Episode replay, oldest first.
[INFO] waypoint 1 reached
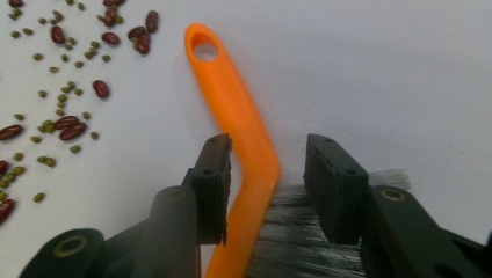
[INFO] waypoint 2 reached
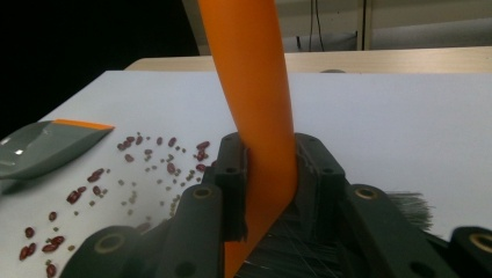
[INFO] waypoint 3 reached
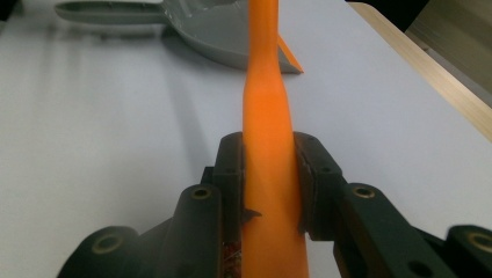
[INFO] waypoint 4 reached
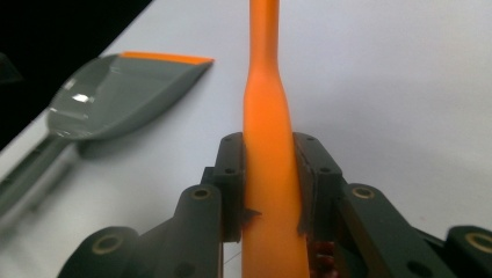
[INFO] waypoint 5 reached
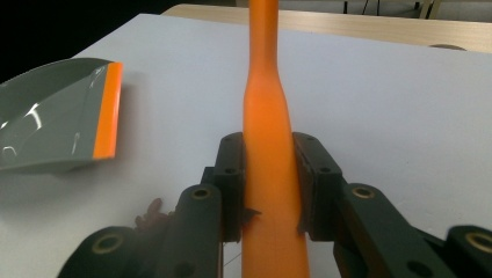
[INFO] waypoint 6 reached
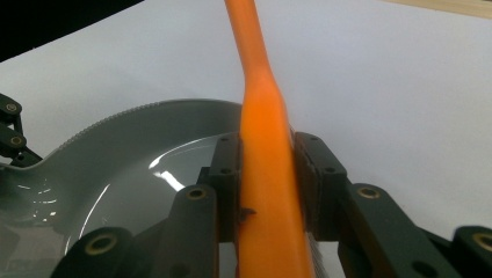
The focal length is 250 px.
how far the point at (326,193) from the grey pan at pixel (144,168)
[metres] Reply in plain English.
The 3D distance between the point at (326,193) and the grey pan at pixel (144,168) comes to 0.15 meters.
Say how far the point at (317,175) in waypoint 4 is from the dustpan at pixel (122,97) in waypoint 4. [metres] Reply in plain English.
The estimated distance from the dustpan at pixel (122,97) in waypoint 4 to the point at (317,175) in waypoint 4 is 0.29 meters.
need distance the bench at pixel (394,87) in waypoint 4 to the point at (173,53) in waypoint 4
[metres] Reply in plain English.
The point at (173,53) in waypoint 4 lies at a distance from the bench at pixel (394,87) in waypoint 4 of about 0.25 meters.
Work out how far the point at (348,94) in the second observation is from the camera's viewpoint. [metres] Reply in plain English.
The point at (348,94) in the second observation is at a depth of 0.32 meters.
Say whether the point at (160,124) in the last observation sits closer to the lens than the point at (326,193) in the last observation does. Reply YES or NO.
NO
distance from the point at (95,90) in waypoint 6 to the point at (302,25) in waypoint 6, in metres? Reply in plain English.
The 3D distance between the point at (95,90) in waypoint 6 and the point at (302,25) in waypoint 6 comes to 0.25 meters.
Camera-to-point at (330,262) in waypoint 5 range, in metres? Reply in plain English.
The distance between the lens and the point at (330,262) in waypoint 5 is 0.15 meters.
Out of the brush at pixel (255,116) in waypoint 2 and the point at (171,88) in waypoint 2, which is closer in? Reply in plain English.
Comparing how far the brush at pixel (255,116) in waypoint 2 and the point at (171,88) in waypoint 2 are from the camera, the nearer is the brush at pixel (255,116) in waypoint 2.
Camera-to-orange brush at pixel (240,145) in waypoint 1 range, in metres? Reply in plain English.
The orange brush at pixel (240,145) in waypoint 1 appears at a camera distance of 0.13 meters.
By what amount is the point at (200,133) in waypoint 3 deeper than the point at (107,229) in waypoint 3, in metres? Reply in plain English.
The additional distance from the camera to the point at (200,133) in waypoint 3, beyond the point at (107,229) in waypoint 3, is 0.16 meters.
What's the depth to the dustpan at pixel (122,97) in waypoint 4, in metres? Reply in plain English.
The dustpan at pixel (122,97) in waypoint 4 has a depth from the camera of 0.30 meters.
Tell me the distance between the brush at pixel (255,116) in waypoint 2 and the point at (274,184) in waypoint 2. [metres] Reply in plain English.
A string stretched from the brush at pixel (255,116) in waypoint 2 to the point at (274,184) in waypoint 2 would measure 0.03 meters.
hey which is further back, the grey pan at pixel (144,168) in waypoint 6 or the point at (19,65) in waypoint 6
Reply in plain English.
Of the grey pan at pixel (144,168) in waypoint 6 and the point at (19,65) in waypoint 6, the one farther from the camera is the point at (19,65) in waypoint 6.
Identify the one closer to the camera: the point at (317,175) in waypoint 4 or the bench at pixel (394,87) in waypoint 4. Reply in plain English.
When the point at (317,175) in waypoint 4 and the bench at pixel (394,87) in waypoint 4 are compared by distance to the camera, the closer is the point at (317,175) in waypoint 4.
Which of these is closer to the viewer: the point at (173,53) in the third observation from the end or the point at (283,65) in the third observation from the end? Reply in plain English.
When the point at (173,53) in the third observation from the end and the point at (283,65) in the third observation from the end are compared by distance to the camera, the closer is the point at (283,65) in the third observation from the end.
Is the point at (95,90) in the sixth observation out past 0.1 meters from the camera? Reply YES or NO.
YES
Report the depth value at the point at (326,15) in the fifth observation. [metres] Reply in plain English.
The depth of the point at (326,15) in the fifth observation is 0.41 meters.
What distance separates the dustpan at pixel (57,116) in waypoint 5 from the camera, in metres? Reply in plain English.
From the lens, the dustpan at pixel (57,116) in waypoint 5 is about 0.33 meters away.
